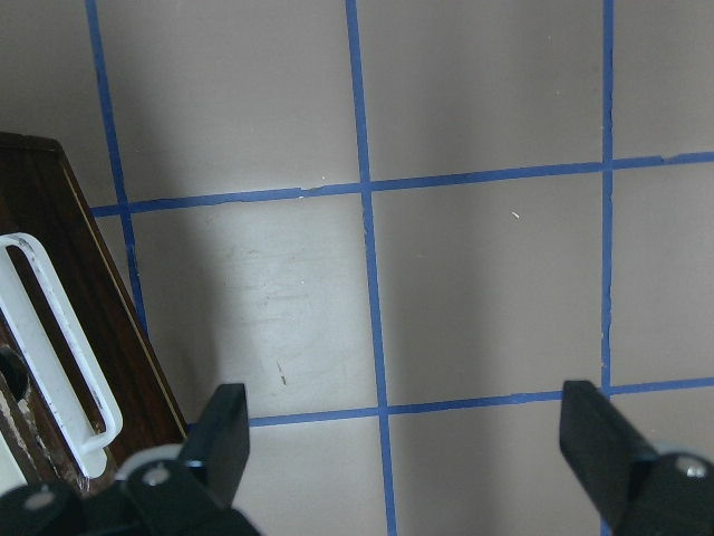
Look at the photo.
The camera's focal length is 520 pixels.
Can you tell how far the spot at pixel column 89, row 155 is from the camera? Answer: 0.500 meters
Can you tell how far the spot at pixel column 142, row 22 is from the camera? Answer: 0.480 meters
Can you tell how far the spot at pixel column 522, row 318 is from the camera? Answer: 0.541 meters
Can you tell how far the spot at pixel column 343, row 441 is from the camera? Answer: 0.561 meters
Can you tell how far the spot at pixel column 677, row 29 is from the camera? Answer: 0.491 meters
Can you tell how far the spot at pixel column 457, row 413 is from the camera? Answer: 0.558 meters
